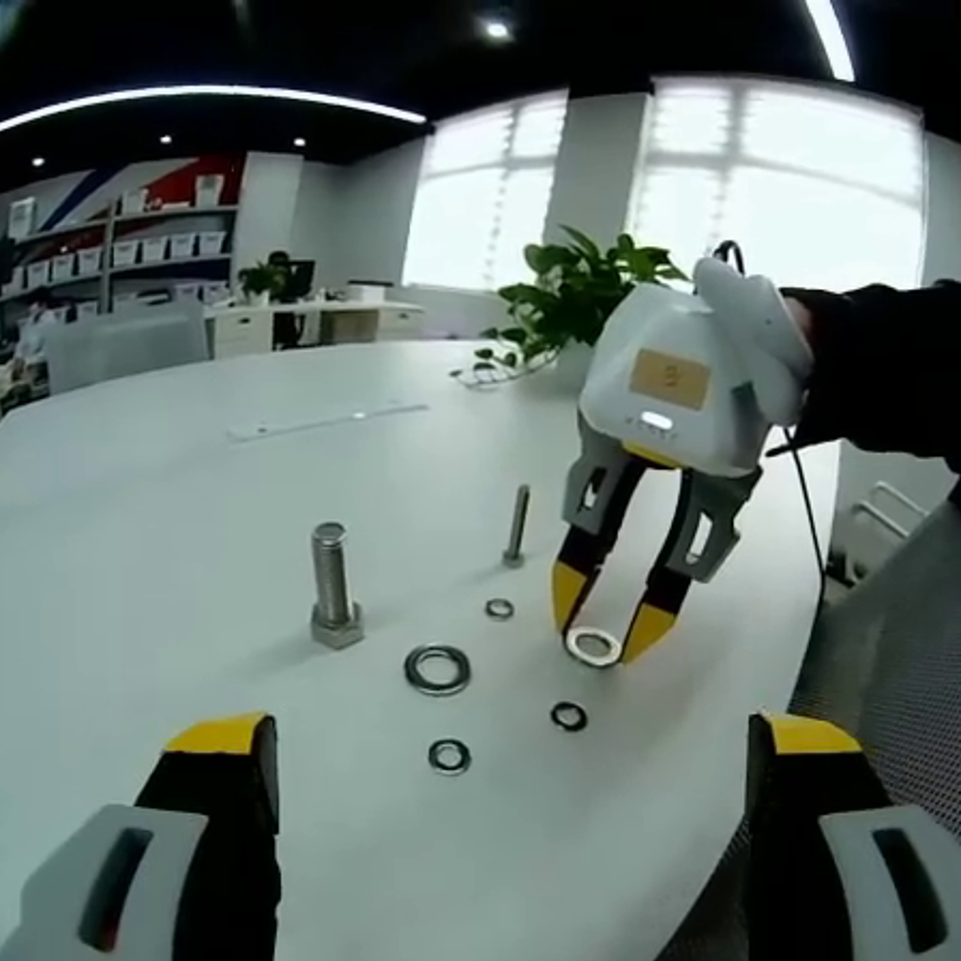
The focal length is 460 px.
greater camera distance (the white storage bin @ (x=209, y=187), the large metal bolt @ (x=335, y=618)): the white storage bin
